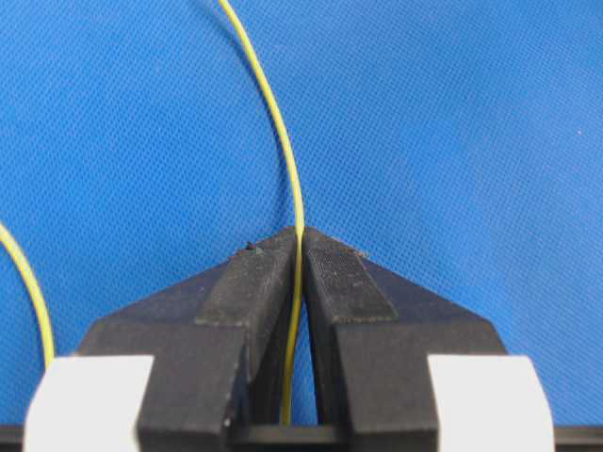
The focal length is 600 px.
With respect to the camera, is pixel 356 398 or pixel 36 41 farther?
pixel 36 41

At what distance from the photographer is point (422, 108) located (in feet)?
0.517

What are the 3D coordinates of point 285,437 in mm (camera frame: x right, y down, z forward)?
(-1, 26, 71)

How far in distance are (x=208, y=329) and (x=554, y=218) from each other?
0.370ft

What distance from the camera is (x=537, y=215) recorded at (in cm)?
15.4

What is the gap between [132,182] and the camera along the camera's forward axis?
0.143m

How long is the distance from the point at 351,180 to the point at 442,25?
54mm

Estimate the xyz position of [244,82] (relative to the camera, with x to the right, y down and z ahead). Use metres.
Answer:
(-0.012, -0.036, 0.153)

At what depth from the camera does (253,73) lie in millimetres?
155

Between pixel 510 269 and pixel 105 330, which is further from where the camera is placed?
pixel 510 269

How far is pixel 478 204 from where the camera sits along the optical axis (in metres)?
0.153

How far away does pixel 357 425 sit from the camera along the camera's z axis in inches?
2.46

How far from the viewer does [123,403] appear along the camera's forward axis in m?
0.064

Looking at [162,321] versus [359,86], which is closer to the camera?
[162,321]

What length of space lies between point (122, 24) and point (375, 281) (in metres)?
0.097

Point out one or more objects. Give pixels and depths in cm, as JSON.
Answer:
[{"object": "solder", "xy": [287, 152], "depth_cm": 14.6}]

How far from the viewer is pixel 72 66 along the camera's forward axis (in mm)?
148

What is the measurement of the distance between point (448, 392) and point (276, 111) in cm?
9.8
